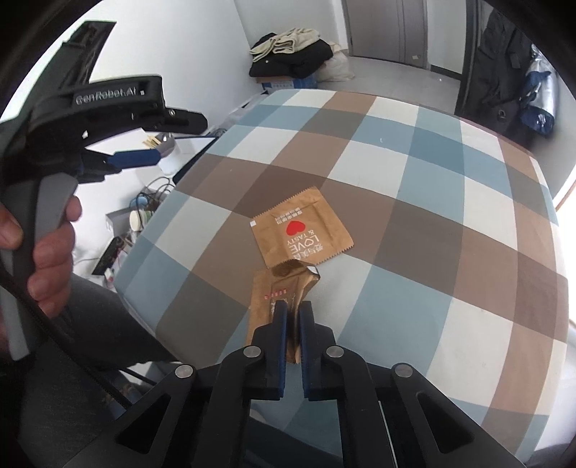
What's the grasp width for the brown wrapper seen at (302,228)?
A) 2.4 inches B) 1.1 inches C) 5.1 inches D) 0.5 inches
A)

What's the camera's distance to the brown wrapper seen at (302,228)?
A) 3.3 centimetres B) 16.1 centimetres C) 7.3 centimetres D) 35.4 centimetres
B)

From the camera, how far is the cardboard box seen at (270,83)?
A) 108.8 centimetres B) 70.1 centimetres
A)

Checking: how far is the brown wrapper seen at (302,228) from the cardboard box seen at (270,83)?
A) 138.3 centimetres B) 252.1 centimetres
A)

